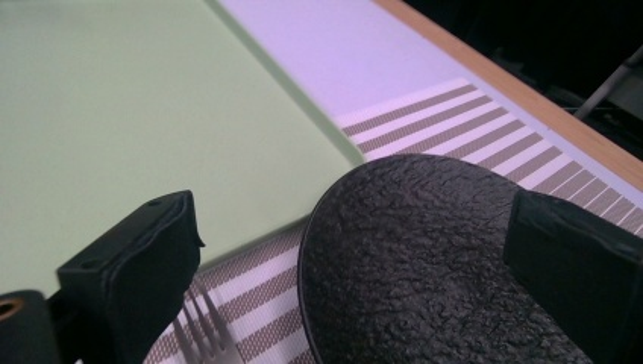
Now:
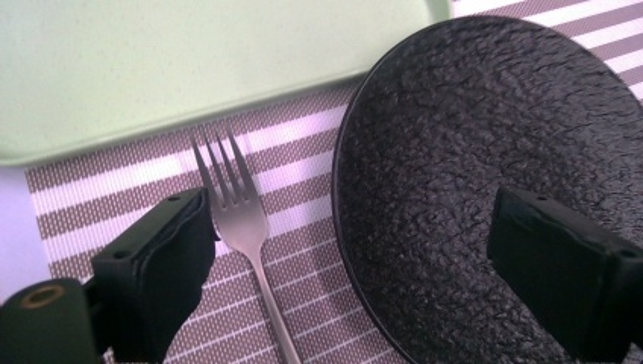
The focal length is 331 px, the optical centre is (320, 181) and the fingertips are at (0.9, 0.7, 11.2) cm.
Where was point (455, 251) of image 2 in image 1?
[436, 352]
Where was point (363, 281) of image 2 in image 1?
out of view
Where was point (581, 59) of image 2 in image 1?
[471, 170]
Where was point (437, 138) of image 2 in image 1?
[385, 252]
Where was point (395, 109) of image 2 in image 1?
[341, 237]
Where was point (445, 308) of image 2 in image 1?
out of view
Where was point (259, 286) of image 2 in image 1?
out of view
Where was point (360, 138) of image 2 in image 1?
[317, 266]
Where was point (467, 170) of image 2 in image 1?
[420, 273]
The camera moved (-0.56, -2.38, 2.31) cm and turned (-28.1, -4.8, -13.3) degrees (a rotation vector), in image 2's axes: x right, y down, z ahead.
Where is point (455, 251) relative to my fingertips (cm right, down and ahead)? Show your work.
Match in image 1: (436, 352)
Lens distortion: small
Without the rotation = (436, 352) rotated by (28.1, 4.8, 13.3) degrees = (430, 202)
Parallax in y = 202 − 251 = -49 px
Pixels from centre = 202 − 181 = 21 px
Depth = (focal length × move down − pixels from centre × move ahead) ÷ parallax = (331 × (-2.38) − 21 × 2.31) ÷ (-49) = (-787.78 − 48.51) ÷ (-49) = -836.29 ÷ (-49) = 17.1 cm
Right of the camera = (x − centre x) × depth ÷ focal length = (455 − 320) × 17.1 ÷ 331 = 7.0 cm
Down from the camera = (y − centre y) × depth ÷ focal length = (251 − 181) × 17.1 ÷ 331 = 3.6 cm
From the fingertips = (right, down, depth) − fingertips = (7.0, 3.6, 17.1) − (0.9, 0.7, 11.2) = (6.1, 2.9, 5.9) cm
Between the fingers? no
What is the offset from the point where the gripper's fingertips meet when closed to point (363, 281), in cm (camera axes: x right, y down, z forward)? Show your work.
Match in image 1: out of view, so can't triangulate
Depth ≈ 15.1 cm
Right of the camera = (x − centre x) × depth ÷ focal length = (363 − 320) × 15.1 ÷ 331 = 2.0 cm
Down from the camera = (y − centre y) × depth ÷ focal length = (281 − 181) × 15.1 ÷ 331 = 4.6 cm
From the fingertips = (right, down, depth) − fingertips = (2.0, 4.6, 15.1) − (0.9, 0.7, 11.2) = (1.1, 3.9, 3.9) cm
Between the fingers? no
